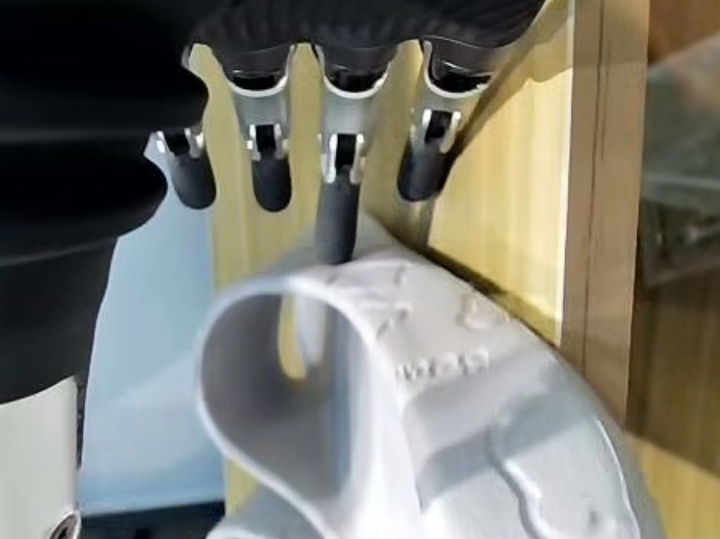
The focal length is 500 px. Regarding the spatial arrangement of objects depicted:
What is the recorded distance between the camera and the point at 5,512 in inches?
2.64

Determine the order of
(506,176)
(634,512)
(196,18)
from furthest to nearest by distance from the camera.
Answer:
(506,176), (634,512), (196,18)

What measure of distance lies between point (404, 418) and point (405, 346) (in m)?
0.014

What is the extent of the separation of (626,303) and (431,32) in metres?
0.076

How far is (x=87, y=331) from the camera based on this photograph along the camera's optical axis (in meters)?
0.067

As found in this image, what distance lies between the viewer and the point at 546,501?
0.090m

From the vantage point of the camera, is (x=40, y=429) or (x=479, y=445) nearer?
(x=40, y=429)

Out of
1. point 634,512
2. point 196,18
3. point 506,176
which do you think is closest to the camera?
point 196,18

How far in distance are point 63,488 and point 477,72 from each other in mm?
106

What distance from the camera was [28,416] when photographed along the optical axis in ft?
0.212

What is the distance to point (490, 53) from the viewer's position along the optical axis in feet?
0.319

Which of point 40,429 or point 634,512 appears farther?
point 634,512

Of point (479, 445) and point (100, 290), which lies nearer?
point (100, 290)

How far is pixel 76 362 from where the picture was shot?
0.068 meters

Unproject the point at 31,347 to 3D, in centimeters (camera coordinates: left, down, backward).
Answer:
(4.2, 1.0, -6.0)

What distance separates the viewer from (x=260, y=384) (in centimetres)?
15.0

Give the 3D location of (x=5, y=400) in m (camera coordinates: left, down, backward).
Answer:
(0.046, 0.017, -0.061)

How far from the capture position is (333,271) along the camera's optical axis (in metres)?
0.122

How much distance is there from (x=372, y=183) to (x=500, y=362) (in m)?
0.097

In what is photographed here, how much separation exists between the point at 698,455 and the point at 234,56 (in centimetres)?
32.5

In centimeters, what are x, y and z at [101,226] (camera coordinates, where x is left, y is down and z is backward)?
(3.0, -0.5, -5.7)

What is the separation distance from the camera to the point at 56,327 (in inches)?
2.44
